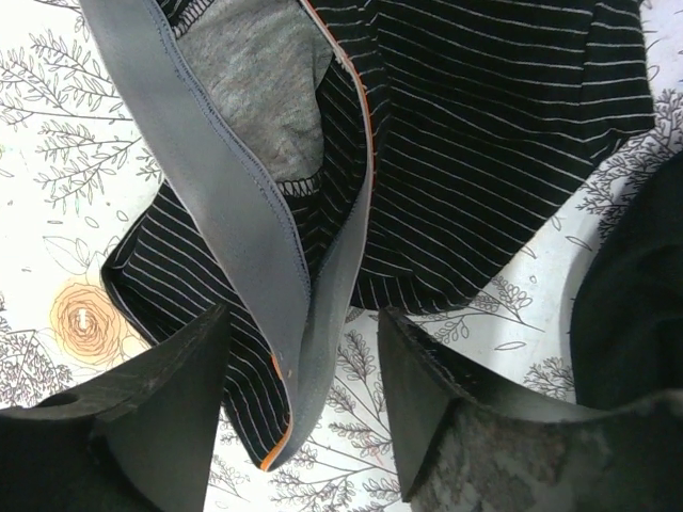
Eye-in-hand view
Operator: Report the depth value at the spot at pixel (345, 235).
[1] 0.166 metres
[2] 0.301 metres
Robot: [1] 0.166 metres
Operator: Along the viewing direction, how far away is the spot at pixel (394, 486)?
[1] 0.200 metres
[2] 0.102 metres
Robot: [2] 0.102 metres
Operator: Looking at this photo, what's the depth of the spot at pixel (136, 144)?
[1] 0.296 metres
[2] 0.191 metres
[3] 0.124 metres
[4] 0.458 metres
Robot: [2] 0.191 metres
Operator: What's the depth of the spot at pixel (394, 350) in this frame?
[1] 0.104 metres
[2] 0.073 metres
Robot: [1] 0.104 metres
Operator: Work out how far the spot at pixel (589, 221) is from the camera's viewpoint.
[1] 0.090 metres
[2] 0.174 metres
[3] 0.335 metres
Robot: [2] 0.174 metres
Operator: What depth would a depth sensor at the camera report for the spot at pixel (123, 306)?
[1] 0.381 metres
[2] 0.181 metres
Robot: [2] 0.181 metres
